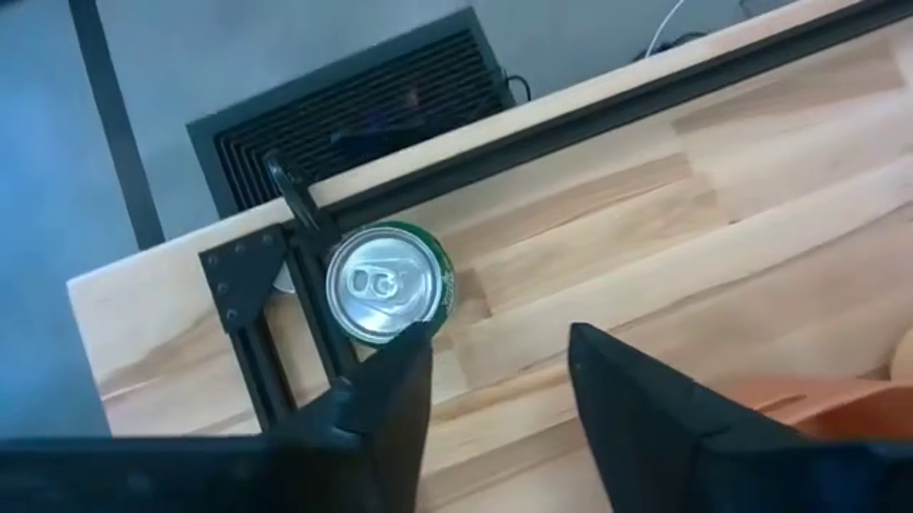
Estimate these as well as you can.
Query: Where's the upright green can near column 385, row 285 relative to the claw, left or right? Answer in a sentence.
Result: Relative to the end effector, the upright green can near column 385, row 285 falls on the left.
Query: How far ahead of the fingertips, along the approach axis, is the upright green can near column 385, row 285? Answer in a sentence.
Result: Moving straight along its axis, the tool tip reaches the level of the upright green can near column 385, row 285 after 101mm.
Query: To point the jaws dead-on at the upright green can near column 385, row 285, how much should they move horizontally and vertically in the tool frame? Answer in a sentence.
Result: It's 45mm to the left and 28mm down in the gripper's frame.
